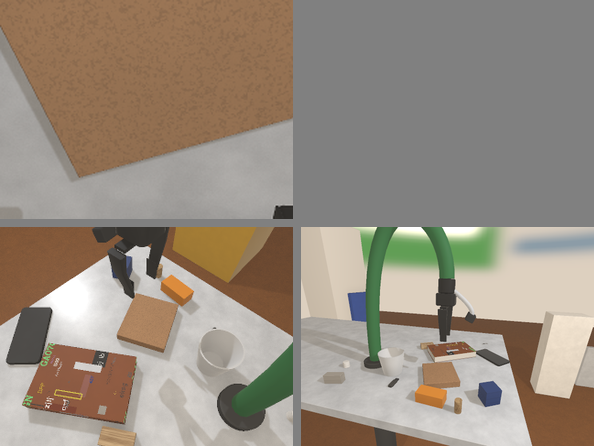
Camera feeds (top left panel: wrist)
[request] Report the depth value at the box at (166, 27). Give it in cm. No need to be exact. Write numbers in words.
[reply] nineteen centimetres
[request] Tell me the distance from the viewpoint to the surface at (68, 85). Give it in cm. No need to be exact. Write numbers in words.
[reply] twenty-one centimetres
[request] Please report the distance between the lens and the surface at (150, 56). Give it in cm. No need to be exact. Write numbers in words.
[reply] twenty centimetres
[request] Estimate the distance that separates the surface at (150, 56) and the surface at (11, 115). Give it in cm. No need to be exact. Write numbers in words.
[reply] nine centimetres
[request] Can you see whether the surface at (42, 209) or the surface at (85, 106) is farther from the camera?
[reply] the surface at (42, 209)
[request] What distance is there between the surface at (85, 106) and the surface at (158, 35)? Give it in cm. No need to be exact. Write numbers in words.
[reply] five centimetres
